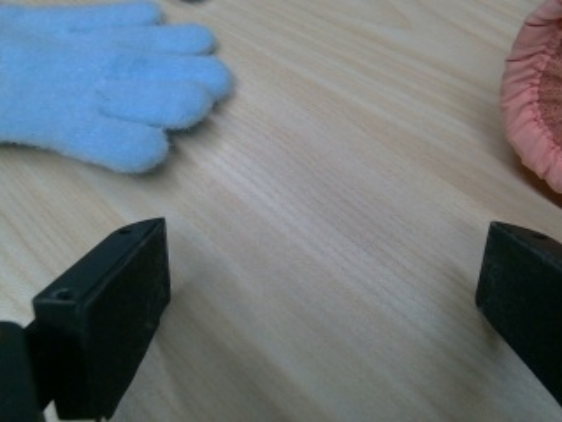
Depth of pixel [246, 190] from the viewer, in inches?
Close to 4.6 inches.
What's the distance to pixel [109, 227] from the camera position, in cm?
Looks like 11.1 centimeters.
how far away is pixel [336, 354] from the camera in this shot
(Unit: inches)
Estimated at 3.7 inches.
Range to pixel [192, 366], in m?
Roughly 0.093 meters.
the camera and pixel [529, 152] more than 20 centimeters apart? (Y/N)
N
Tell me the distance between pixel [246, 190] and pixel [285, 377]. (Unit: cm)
About 5.4 centimeters, straight-line.
